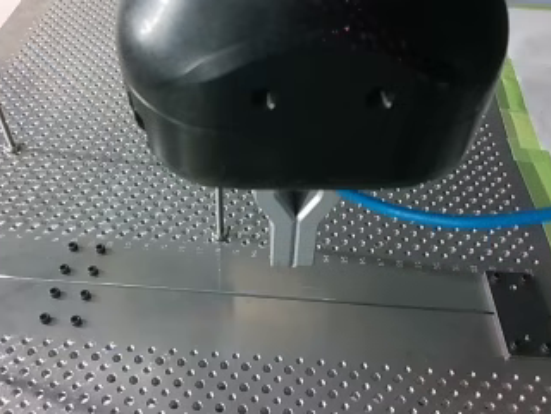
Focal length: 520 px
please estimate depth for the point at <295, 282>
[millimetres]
about 553 mm
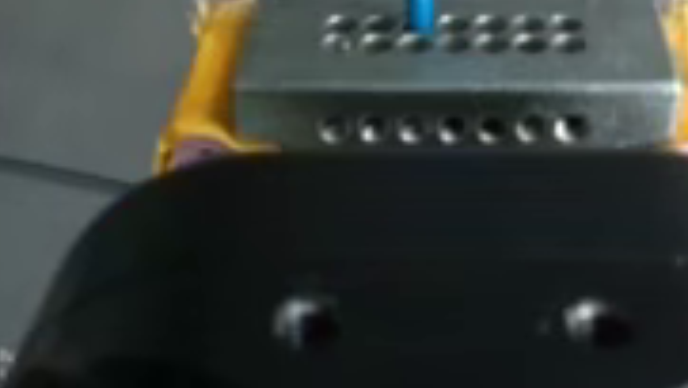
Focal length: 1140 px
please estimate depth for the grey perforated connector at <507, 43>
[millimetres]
about 124 mm
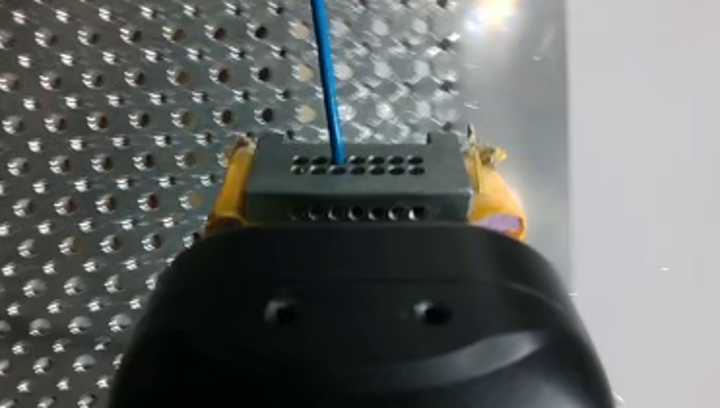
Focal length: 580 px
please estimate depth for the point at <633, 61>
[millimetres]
about 303 mm
